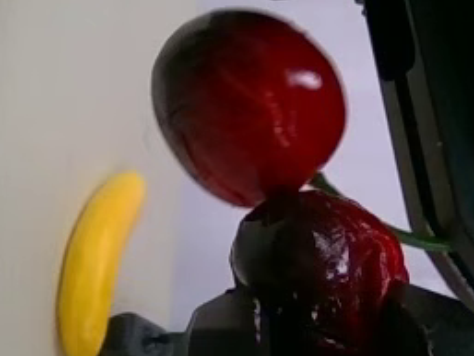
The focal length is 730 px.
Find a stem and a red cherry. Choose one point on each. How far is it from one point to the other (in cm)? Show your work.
Stem: pixel (432, 244), depth: about 10.6 cm
Red cherry: pixel (248, 96), depth: about 9.5 cm
Offset in the image plane: about 3.3 cm
Depth offset = 10.6 - 9.5 = 1.1 cm
Straight-line distance = sqrt(offset in the image plane^2 + depth offset^2) = sqrt(3.3^2 + 1.1^2) = 3.5 cm
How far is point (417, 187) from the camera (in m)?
0.114
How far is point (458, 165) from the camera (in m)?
0.101
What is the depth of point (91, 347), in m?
0.456
